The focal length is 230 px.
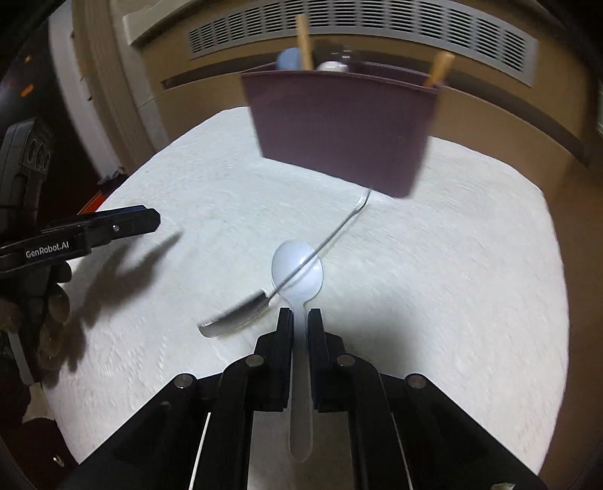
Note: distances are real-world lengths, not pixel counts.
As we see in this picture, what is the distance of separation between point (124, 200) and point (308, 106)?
0.264 meters

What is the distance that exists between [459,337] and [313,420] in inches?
3.99

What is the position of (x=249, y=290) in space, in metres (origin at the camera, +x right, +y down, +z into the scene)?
(-0.034, 0.023, 0.152)

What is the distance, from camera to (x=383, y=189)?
0.633ft

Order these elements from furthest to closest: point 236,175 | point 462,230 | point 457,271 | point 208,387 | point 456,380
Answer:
point 236,175 → point 462,230 → point 457,271 → point 456,380 → point 208,387

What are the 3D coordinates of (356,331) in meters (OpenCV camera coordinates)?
(0.033, 0.044, 0.129)

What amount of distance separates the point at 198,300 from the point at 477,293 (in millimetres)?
200

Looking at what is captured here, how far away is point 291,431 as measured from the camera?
0.319 ft

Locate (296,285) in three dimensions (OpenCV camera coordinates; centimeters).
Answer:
(-0.2, 1.9, 14.8)

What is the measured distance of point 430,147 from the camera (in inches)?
9.48

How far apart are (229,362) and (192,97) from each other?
1.781ft

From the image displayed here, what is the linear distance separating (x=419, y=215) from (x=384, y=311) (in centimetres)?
9.5

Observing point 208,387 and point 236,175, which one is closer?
point 208,387

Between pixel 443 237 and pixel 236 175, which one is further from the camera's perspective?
pixel 236 175

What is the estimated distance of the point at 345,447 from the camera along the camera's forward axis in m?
0.089

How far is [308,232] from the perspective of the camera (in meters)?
0.176

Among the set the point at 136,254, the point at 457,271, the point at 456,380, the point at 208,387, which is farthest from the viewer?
the point at 136,254

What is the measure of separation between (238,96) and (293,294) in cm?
41.0

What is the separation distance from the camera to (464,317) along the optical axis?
0.122m

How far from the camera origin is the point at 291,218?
18.7 cm

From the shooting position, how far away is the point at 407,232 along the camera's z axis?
0.167 m

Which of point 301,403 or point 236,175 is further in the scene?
point 236,175

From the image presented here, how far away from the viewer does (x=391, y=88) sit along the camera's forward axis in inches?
4.64
